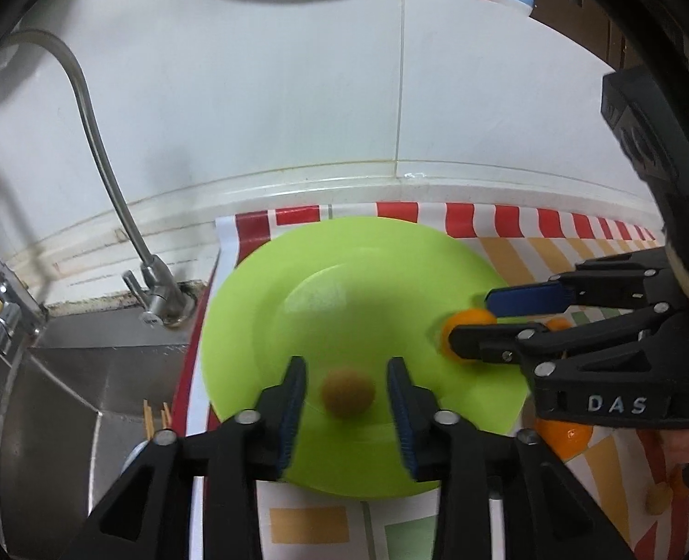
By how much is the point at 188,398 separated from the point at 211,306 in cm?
6.6

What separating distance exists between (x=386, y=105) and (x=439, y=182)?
9.3cm

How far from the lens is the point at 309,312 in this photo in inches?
7.65

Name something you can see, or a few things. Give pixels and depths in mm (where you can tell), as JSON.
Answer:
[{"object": "steel sink", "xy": [73, 394]}, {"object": "tiled wall", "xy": [303, 95], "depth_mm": 198}, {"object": "small yellow-brown fruit", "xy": [348, 392], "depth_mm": 133}, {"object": "lime green plate", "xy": [303, 283], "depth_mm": 212}, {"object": "small yellowish fruit", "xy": [659, 498]}]

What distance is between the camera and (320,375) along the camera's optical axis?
0.161 meters

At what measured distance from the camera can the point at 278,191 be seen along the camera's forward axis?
0.813 feet

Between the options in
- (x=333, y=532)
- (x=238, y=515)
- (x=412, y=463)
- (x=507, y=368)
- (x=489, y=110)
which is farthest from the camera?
(x=489, y=110)

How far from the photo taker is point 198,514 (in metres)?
0.100

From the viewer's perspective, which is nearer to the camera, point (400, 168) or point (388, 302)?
point (388, 302)

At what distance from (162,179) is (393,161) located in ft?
0.747

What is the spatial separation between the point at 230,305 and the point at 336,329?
2.97 inches

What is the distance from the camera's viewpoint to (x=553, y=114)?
210 mm

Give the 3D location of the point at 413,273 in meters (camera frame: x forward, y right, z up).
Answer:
(0.217, 0.054, 0.006)

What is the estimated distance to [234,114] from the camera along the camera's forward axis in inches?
7.84

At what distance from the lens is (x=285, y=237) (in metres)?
0.234

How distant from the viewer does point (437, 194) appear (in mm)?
264

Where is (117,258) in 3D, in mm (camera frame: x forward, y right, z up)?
(252, -264, 29)
